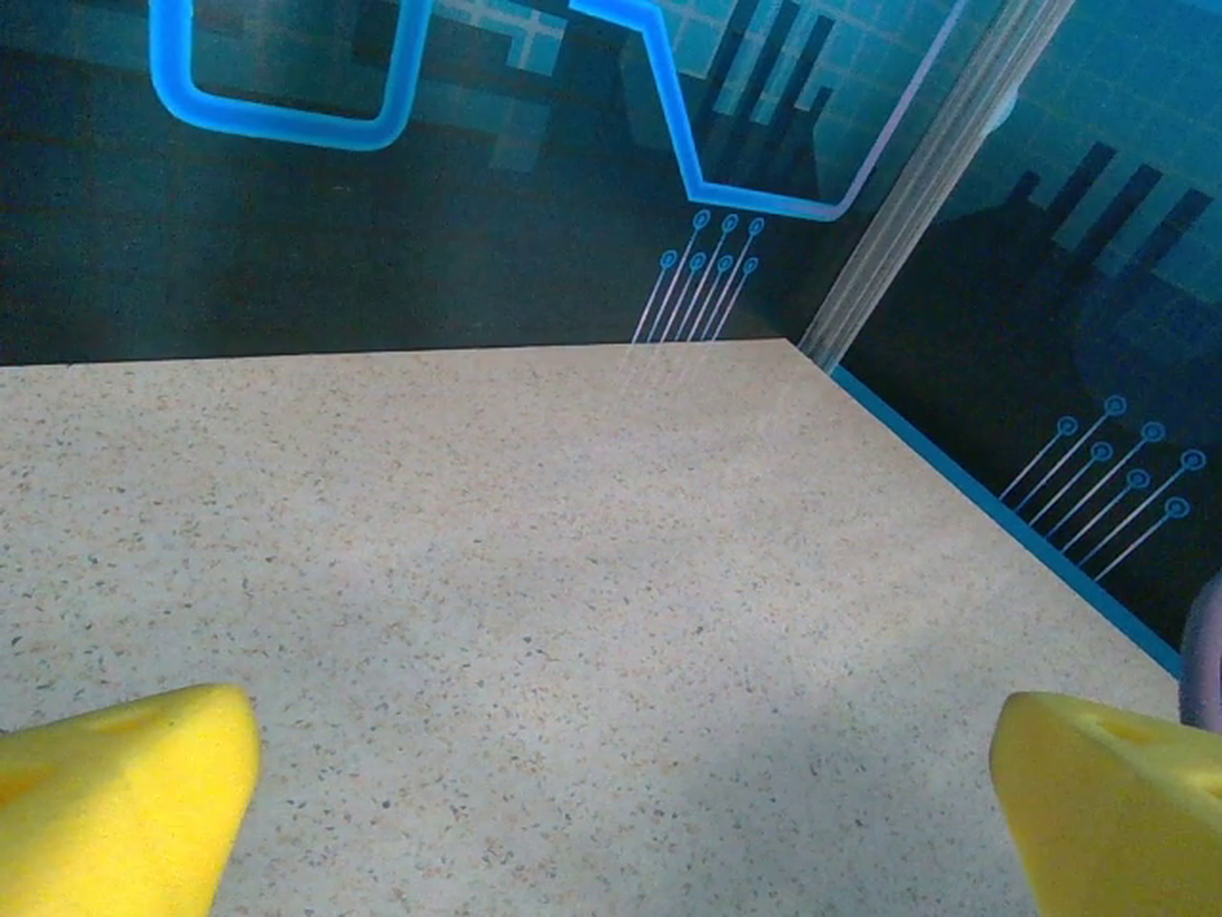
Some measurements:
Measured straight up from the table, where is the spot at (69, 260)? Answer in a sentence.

It's 6.4 centimetres up.

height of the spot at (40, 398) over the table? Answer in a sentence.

Its height is 0.0 centimetres.

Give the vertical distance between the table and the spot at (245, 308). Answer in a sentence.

Its height is 3.5 centimetres.

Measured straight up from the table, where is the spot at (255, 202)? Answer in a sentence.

It's 10.4 centimetres up.

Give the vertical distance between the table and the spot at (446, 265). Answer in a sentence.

Its height is 6.9 centimetres.

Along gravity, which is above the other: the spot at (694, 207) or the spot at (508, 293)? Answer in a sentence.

The spot at (694, 207) is higher.

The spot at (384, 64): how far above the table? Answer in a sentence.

It's 19.0 centimetres up.

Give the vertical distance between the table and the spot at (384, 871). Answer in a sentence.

Its height is 0.0 centimetres.

